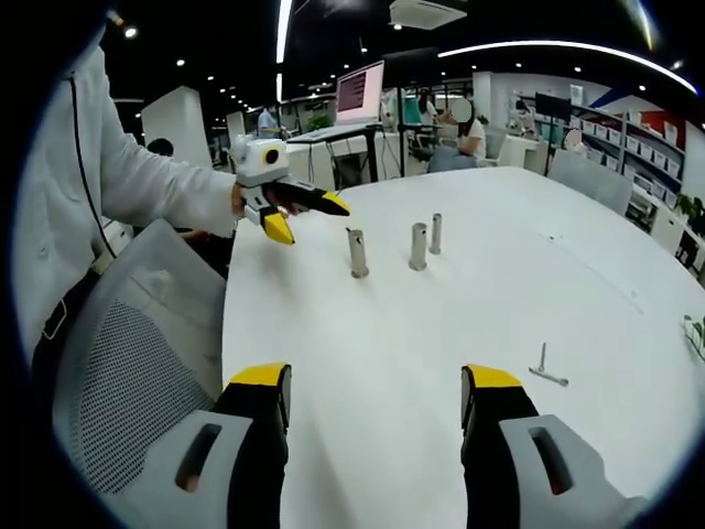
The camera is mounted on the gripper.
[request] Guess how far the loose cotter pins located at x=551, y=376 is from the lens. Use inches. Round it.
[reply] 6 in
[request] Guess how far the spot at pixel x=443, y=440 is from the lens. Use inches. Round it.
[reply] 6 in
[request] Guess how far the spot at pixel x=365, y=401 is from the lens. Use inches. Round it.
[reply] 7 in
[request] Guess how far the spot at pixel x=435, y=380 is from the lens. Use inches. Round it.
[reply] 7 in
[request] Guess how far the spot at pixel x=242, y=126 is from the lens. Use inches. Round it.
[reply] 167 in
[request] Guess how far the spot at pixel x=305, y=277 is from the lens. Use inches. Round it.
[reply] 13 in
